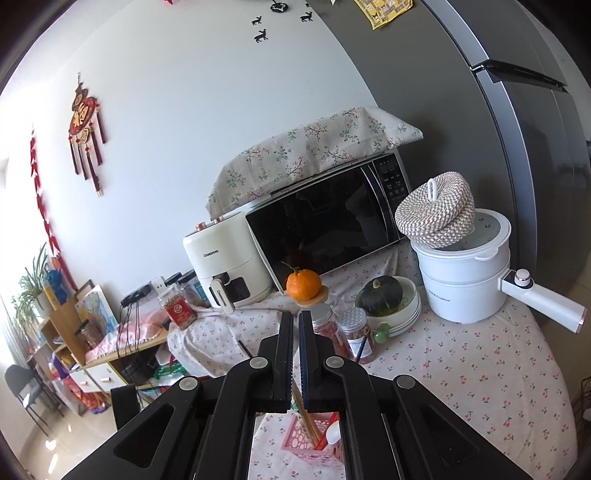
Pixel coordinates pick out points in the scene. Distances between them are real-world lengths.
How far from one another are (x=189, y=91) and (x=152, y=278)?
897 millimetres

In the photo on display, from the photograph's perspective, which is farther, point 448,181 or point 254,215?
point 254,215

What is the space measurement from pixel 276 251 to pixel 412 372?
17.35 inches

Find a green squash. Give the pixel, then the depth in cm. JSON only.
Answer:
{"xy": [382, 295], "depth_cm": 46.4}

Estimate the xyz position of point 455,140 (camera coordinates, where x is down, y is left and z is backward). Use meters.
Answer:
(-0.326, -0.432, -0.448)

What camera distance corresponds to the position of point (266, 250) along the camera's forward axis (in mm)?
603

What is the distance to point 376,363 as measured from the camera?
418mm

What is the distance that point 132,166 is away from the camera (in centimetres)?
79.1

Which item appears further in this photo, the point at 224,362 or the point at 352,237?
the point at 224,362

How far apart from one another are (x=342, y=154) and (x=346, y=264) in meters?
0.299

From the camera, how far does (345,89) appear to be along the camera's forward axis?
0.732m

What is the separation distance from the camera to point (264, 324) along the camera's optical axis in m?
0.669

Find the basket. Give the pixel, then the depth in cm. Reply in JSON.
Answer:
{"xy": [301, 441], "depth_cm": 26.7}

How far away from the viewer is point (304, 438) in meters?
0.278

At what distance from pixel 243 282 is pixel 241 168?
348 millimetres

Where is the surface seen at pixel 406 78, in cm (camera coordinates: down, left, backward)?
(-55.4, -33.3, -46.7)

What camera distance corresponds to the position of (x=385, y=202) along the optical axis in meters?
0.570

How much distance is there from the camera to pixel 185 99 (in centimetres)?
71.8

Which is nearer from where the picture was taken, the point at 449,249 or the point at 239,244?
the point at 449,249
